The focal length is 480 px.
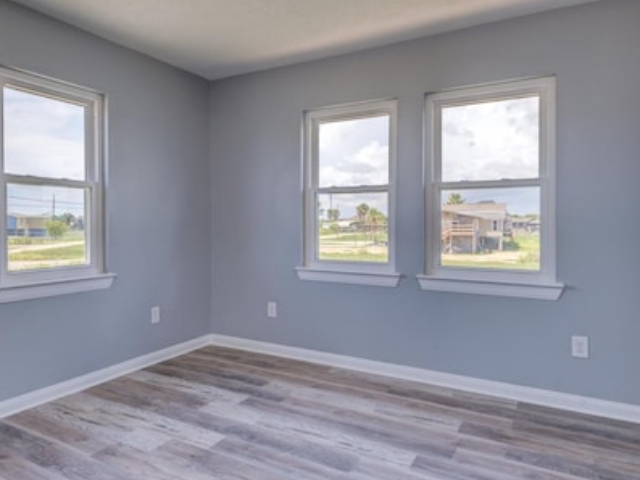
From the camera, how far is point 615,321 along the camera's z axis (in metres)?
3.03

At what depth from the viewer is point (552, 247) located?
10.4 ft

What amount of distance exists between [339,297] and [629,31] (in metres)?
2.40

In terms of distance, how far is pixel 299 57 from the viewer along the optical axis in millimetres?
3726

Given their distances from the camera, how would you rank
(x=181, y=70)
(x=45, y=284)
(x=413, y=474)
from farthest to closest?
(x=181, y=70), (x=45, y=284), (x=413, y=474)

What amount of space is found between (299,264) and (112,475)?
2.22m

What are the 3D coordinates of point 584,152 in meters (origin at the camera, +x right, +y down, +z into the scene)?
(1.51, -0.52, 3.06)

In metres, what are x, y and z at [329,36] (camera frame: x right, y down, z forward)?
(0.05, -1.41, 3.33)

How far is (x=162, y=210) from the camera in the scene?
3.75m

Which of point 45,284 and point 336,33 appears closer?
point 45,284

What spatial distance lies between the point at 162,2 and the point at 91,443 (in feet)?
8.11

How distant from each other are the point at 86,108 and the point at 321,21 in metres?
1.71

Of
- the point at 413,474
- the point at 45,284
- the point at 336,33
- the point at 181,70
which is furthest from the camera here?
the point at 181,70

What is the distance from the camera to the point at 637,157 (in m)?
2.95

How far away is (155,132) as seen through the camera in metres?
3.64

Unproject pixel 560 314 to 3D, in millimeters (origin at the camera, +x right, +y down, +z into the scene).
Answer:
(1406, 446, 3140)

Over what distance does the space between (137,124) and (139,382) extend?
190 centimetres

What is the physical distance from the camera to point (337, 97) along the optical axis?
12.2ft

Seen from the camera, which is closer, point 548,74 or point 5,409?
point 5,409

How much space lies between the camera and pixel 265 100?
13.1ft

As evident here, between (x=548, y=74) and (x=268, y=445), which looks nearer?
(x=268, y=445)

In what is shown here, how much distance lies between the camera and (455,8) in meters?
3.00

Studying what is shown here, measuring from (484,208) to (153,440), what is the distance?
97.8 inches
